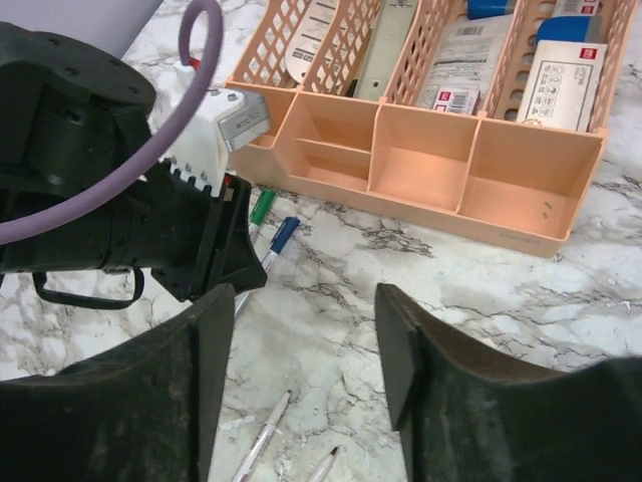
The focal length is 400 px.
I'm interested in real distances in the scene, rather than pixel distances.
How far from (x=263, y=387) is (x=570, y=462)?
348 mm

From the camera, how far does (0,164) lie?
0.172 metres

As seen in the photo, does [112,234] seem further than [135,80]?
Yes

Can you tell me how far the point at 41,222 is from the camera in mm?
143

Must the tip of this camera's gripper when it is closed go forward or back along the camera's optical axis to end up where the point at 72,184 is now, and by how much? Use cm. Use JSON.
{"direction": "forward", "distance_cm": 3.9}

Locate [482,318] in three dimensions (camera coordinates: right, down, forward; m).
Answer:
(0.133, 0.063, 0.329)

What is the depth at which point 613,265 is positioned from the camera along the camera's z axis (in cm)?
31.5

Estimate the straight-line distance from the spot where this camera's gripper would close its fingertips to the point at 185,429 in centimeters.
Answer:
6.8

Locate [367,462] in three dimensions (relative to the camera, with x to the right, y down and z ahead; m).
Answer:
(0.036, 0.177, 0.316)

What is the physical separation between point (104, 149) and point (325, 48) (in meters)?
0.259

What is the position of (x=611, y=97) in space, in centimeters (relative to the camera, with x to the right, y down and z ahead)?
(20.5, -10.3, 27.8)

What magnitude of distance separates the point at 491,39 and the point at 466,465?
438 mm

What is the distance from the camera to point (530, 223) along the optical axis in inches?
13.49

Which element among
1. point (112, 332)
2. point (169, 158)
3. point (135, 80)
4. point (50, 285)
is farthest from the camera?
point (50, 285)

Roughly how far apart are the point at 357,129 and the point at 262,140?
0.136 metres

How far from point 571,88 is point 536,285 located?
0.562ft

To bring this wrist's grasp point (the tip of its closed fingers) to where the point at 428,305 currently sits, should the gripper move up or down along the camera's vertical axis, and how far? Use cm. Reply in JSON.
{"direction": "down", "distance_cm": 3.7}

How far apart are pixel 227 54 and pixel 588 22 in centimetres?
41.9

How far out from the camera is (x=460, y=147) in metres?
0.335

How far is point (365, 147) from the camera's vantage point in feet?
1.293

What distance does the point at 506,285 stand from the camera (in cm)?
33.3

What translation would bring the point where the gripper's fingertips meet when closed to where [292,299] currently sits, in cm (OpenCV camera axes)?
(-2.3, 3.7, 23.4)

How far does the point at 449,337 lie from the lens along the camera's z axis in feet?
0.298

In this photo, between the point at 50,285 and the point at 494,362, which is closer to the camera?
the point at 494,362

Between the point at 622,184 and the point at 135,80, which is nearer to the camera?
the point at 135,80

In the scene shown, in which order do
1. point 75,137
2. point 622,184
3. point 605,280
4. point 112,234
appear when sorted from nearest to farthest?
point 75,137 < point 112,234 < point 605,280 < point 622,184

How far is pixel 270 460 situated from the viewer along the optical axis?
337 millimetres
